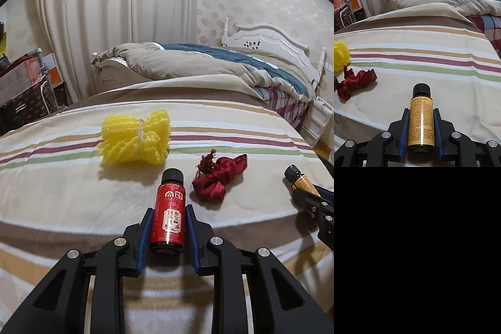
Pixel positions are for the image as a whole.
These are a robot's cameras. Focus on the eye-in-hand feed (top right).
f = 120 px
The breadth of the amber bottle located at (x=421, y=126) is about 2 centimetres.
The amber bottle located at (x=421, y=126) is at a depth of 10 centimetres.
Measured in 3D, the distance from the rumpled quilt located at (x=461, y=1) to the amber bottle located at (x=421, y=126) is 41 centimetres.
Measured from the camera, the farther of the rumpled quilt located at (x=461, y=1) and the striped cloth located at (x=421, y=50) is the rumpled quilt.
